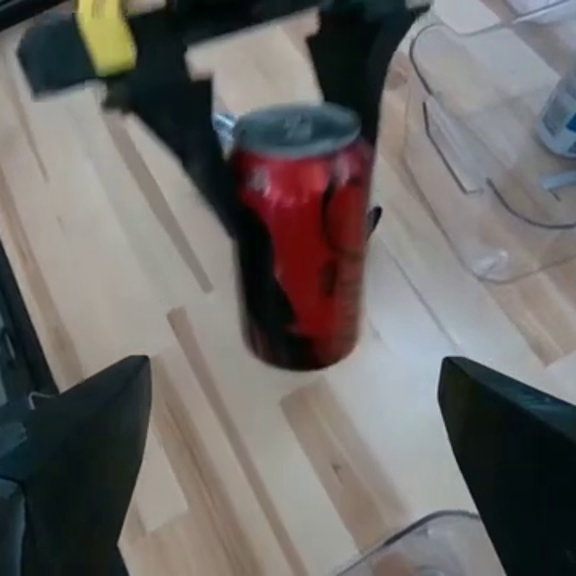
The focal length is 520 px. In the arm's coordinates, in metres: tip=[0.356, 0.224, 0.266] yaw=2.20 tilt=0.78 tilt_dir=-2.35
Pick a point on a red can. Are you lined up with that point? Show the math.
Red can: pixel (304, 240)
Going straight down, the gripper lands at: (324, 473)
Error right in the image ≈ 0.000 m
Error up in the image ≈ 0.082 m
Image right, in the arm's axes = (cos(yaw), sin(yaw)) = (cos(2.20), sin(2.20)) = (-0.589, 0.808)
Image up, in the arm's axes = (-sin(yaw), cos(yaw)) = (-0.808, -0.589)
Move = error right × image right + error up × image up = 0.000 × (-0.589, 0.808) + 0.082 × (-0.808, -0.589) = (-0.066, -0.048) m
Target = tip + move = (0.356, 0.224) + (-0.066, -0.048) = (0.290, 0.176) m
Length of the move = √((-0.066)² + (-0.048)²) = 0.082 m
Lined up (within 0.02 m)? 0.082 ≥ 0.02, so no
